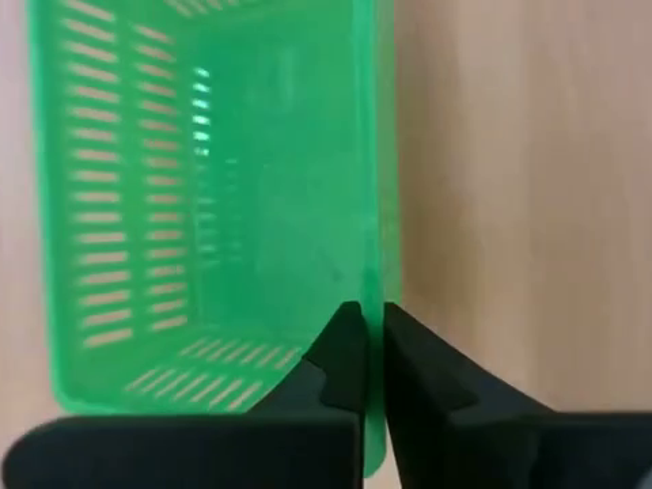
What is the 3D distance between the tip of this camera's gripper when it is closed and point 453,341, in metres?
0.07

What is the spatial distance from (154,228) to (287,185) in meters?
0.06

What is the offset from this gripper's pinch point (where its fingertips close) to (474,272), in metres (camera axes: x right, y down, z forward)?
(0.044, -0.010, 0.055)

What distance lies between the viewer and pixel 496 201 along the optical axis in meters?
0.16

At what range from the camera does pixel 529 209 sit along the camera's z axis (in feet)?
0.52

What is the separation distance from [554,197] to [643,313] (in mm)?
51

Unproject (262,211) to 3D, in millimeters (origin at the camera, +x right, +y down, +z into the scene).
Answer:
(-25, -13, 177)

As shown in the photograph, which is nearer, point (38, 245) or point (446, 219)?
point (446, 219)

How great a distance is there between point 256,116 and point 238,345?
0.301 feet

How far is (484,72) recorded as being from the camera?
16.0 centimetres

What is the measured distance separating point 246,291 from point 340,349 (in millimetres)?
109

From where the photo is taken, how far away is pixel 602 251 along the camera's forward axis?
0.508ft

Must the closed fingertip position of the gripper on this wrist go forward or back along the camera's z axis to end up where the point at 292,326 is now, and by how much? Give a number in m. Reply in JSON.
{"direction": "forward", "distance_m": 0.067}

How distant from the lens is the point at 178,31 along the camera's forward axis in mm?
178

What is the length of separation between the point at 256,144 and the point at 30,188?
4.50 inches

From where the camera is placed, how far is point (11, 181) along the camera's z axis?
20.7 centimetres

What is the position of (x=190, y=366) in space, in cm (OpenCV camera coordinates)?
(-5.1, 4.6, 16.5)

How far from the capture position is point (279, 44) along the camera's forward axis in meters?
0.17

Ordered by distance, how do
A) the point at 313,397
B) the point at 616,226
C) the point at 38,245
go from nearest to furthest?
the point at 313,397, the point at 616,226, the point at 38,245

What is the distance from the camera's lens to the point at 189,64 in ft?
0.59

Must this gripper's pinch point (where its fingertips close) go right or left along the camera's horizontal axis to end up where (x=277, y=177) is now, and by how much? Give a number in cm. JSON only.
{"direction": "left", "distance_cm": 3.1}

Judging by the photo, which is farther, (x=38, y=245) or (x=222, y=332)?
(x=38, y=245)

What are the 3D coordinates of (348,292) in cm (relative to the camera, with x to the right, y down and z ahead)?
(0.9, 1.9, 16.9)

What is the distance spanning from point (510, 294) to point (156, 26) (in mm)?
170

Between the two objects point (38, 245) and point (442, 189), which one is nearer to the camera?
point (442, 189)

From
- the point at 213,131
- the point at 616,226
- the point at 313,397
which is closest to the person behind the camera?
the point at 313,397

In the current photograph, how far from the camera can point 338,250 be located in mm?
169
